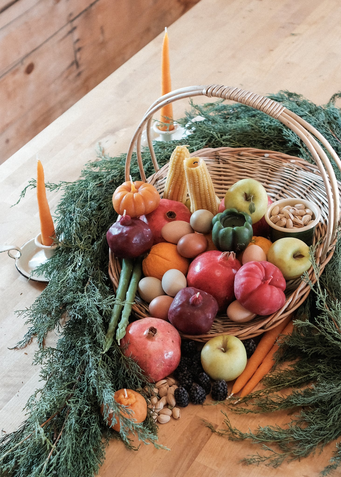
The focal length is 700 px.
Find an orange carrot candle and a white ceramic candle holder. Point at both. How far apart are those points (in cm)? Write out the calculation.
Orange carrot candle: pixel (166, 86), depth ≈ 115.9 cm
White ceramic candle holder: pixel (169, 134), depth ≈ 119.5 cm
Difference in the image plane ≈ 7.3 cm
Depth difference = 119.5 − 115.9 = 3.6 cm
Total distance = √(difference in the image plane² + depth difference²) = √(7.3² + 3.6²) = 8.1 cm
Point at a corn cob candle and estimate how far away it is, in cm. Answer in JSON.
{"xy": [177, 176], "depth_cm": 102.8}
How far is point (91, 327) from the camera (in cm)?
92.3
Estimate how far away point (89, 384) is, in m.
0.866
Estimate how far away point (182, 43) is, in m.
1.420
